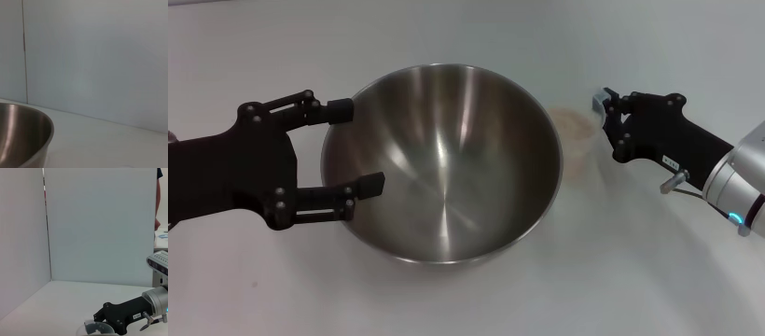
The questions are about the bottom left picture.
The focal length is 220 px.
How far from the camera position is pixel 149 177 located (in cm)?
71.6

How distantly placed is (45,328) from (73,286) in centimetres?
28.2

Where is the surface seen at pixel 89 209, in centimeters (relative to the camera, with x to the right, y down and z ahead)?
(2.0, -15.5, 79.7)

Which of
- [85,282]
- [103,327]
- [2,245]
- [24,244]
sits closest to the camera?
[103,327]

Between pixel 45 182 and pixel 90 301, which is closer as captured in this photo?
pixel 90 301

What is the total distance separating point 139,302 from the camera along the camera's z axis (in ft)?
1.477

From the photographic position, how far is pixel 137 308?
1.436ft

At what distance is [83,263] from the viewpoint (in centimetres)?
85.8

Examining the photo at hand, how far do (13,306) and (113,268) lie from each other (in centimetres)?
37.2

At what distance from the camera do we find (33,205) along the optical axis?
763 mm

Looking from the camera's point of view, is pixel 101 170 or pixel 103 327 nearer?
pixel 103 327

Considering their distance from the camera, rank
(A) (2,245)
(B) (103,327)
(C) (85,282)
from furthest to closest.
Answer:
(C) (85,282)
(A) (2,245)
(B) (103,327)

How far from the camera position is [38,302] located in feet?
2.350

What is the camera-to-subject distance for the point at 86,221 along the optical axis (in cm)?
81.2

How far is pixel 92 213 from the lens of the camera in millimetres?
798

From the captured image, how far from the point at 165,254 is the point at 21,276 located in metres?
0.448

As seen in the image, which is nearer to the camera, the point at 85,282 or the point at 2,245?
the point at 2,245

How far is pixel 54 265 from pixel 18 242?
24.2cm

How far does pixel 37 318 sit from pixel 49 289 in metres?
0.209

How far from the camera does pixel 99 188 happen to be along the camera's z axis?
0.769m

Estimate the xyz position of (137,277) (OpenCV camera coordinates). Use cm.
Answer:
(19.7, 9.2, 80.8)

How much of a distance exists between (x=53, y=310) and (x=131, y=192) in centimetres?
45.5

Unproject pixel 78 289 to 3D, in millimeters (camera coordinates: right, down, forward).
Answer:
(-20, 136, 803)
